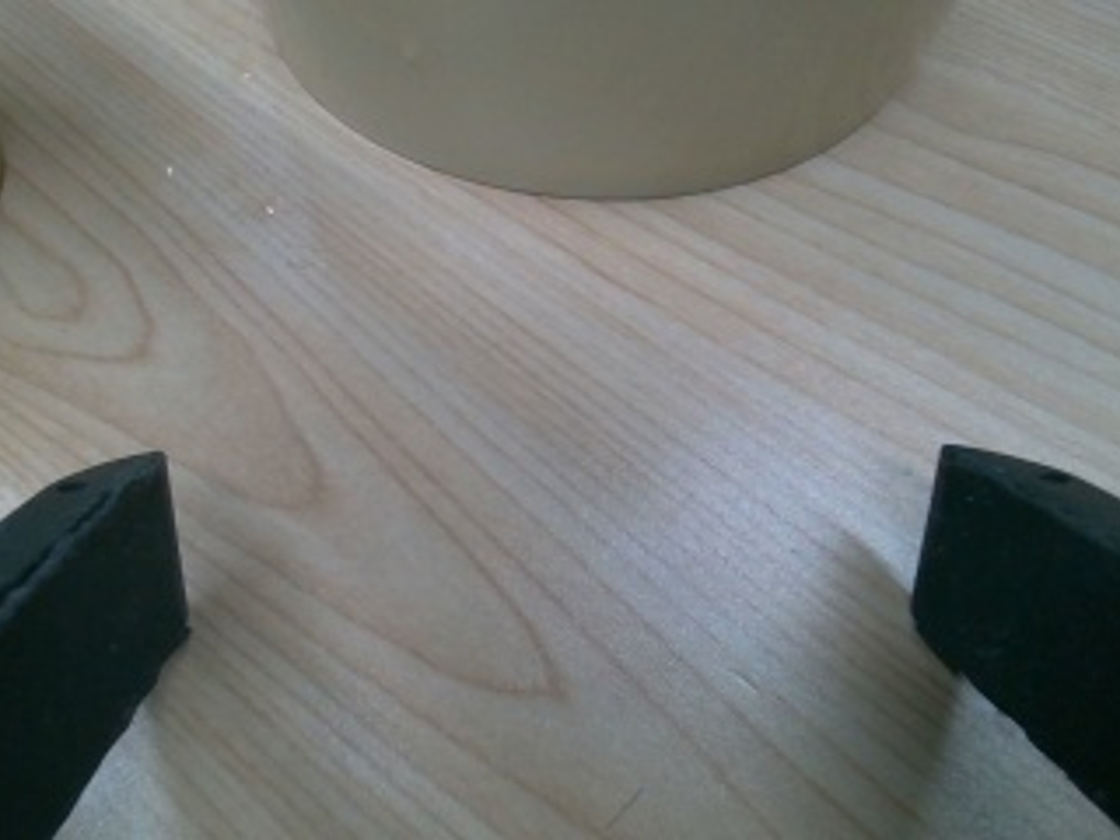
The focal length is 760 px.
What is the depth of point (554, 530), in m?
0.101
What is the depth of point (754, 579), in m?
0.098
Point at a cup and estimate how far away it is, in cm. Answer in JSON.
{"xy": [561, 96], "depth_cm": 10.9}
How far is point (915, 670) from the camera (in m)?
0.093
